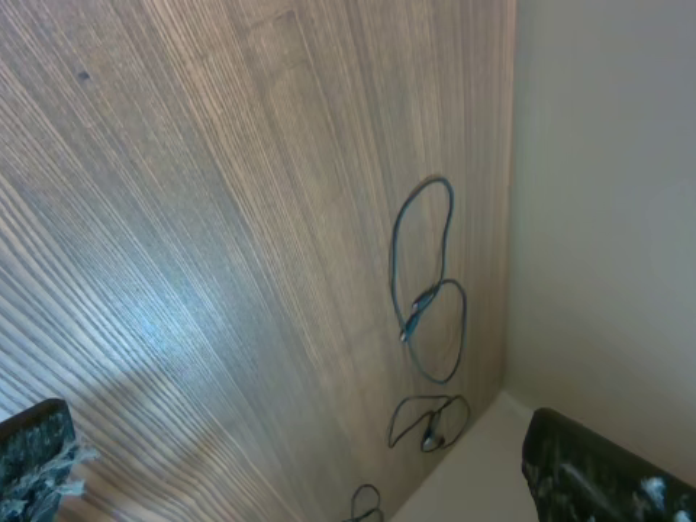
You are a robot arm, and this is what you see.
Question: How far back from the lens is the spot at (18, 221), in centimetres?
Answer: around 26.3 centimetres

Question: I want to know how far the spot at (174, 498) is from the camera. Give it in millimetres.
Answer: around 465 millimetres

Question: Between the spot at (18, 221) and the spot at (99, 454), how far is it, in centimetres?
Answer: around 21.9 centimetres

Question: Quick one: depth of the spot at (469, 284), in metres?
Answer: around 0.729 metres

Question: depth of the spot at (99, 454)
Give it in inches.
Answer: around 14.8 inches

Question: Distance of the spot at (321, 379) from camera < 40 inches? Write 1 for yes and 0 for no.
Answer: 1

